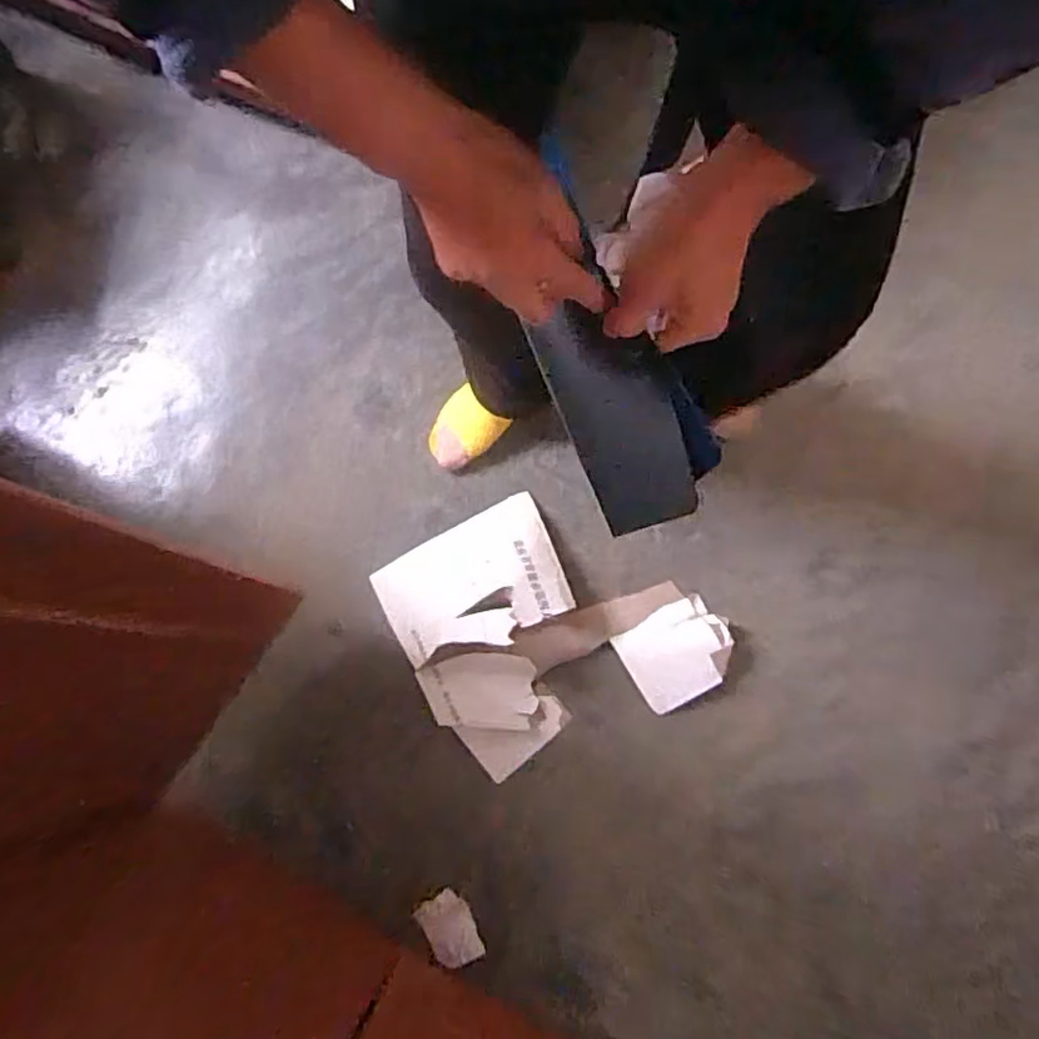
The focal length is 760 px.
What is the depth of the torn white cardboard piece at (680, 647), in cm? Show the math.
Endpoints: (633, 682), (728, 624)
True span: about 15.1 cm
Span in pixels = sqrt((728 - 633)^2 + (682 - 624)^2) = 111 px
Depth = focal length * true span / span in pixels = 760 * 15.1 / 111 = 103.4 cm
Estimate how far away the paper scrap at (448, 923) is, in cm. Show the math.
Endpoints: (433, 895), (470, 964)
True span: about 10.1 cm
Span in pixels = sqrt((470 - 433)^2 + (964 - 895)^2) = 78 px
Depth = focal length * true span / span in pixels = 760 * 10.1 / 78 = 98.4 cm
